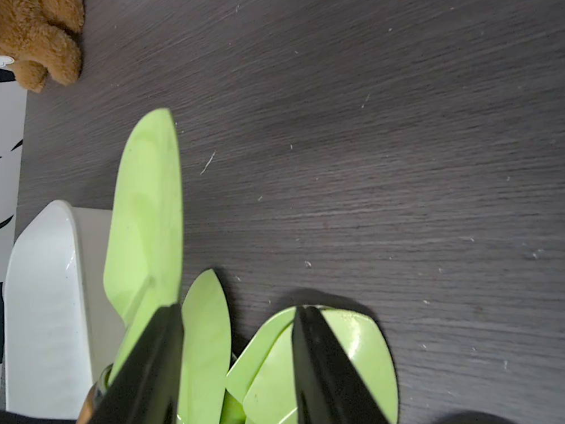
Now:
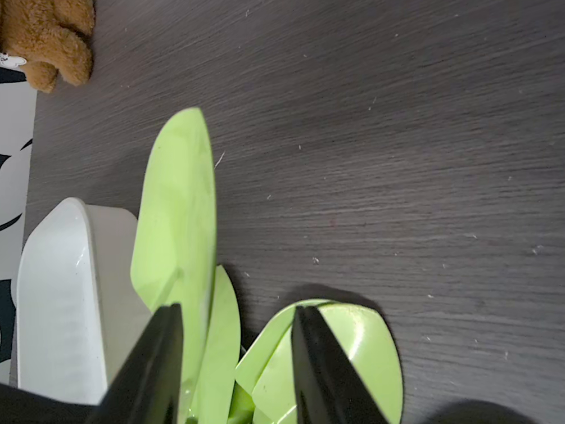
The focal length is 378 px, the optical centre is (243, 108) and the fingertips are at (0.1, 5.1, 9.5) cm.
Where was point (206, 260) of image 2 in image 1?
[176, 267]
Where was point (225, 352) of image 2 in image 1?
[214, 360]
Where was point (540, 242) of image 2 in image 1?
[541, 246]
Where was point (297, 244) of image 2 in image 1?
[289, 247]
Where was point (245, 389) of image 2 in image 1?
[236, 398]
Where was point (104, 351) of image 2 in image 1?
[91, 357]
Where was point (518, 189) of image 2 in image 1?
[517, 190]
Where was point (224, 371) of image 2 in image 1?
[213, 380]
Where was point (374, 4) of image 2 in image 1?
out of view
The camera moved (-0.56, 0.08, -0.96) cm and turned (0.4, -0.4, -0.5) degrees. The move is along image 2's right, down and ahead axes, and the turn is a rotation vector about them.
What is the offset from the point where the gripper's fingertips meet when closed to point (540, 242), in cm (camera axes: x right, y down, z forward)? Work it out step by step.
Same point in image 1: (541, 246)
Lens distortion: small
Without the rotation = (541, 246) rotated by (-0.4, 0.4, 0.5) degrees = (545, 252)
Disparity in y = 252 - 242 = 10 px
Pixels from centre = 252 - 108 = 144 px
Depth = (focal length · move down - pixels from centre · move ahead) / disparity = (378 · 0.08 - 144 · (-0.96)) / 10 = (30.24 - (-138.24)) / 10 = 168.48 / 10 = 16.8 cm
Right of the camera ≈ 13.3 cm
Down from the camera ≈ 5.6 cm
From the fingertips = (right, down, depth) - fingertips = (13.3, 5.6, 16.8) - (0.1, 5.1, 9.5) = (13.2, 0.5, 7.3) cm
Between the fingers? no
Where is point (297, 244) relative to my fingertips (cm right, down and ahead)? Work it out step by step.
Same point in image 1: (289, 247)
Lens distortion: small
Without the rotation = (289, 247) rotated by (-0.4, 0.4, 0.5) degrees = (291, 251)
Disparity in y = 251 - 244 = 7 px, too small to triangulate
Depth ≈ 25.8 cm
Right of the camera ≈ 3.7 cm
Down from the camera ≈ 8.7 cm
From the fingertips = (right, down, depth) - fingertips = (3.7, 8.7, 25.8) - (0.1, 5.1, 9.5) = (3.6, 3.6, 16.3) cm
Between the fingers? no
